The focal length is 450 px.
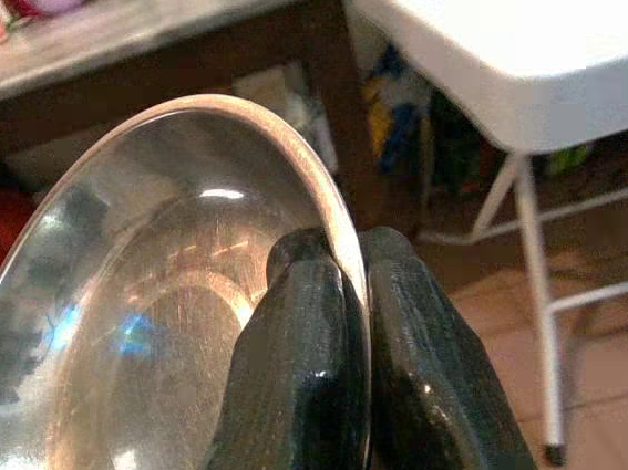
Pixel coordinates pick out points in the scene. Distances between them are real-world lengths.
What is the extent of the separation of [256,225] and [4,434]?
121 mm

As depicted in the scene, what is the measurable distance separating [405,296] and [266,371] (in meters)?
0.024

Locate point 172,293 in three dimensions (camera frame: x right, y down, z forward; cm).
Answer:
(-5.1, 2.1, 16.0)

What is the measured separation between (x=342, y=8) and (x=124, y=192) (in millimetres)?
482

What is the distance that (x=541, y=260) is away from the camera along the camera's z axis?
0.750 m

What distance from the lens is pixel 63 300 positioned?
6.94 inches

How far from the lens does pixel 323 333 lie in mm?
63

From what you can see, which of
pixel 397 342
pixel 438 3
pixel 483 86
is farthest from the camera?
pixel 438 3

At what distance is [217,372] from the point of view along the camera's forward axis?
0.134 metres

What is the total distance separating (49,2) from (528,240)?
104.2 cm

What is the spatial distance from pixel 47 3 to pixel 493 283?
1123mm

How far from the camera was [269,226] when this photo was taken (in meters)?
0.138

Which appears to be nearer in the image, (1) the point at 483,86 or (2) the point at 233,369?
(2) the point at 233,369

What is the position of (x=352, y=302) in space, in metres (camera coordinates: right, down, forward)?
(0.006, 0.011, 0.075)

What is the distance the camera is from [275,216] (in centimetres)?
13.6

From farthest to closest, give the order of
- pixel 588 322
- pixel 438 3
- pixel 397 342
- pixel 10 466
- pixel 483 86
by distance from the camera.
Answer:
pixel 588 322
pixel 438 3
pixel 483 86
pixel 10 466
pixel 397 342

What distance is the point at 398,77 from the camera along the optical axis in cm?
93.2

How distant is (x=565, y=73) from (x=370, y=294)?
0.610ft

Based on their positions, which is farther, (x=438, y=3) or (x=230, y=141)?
(x=438, y=3)

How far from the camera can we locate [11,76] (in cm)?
56.3

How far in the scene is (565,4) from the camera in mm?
263

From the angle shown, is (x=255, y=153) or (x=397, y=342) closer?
(x=397, y=342)

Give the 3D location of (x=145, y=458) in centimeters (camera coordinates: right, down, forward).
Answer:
(-5.3, 7.1, 14.2)
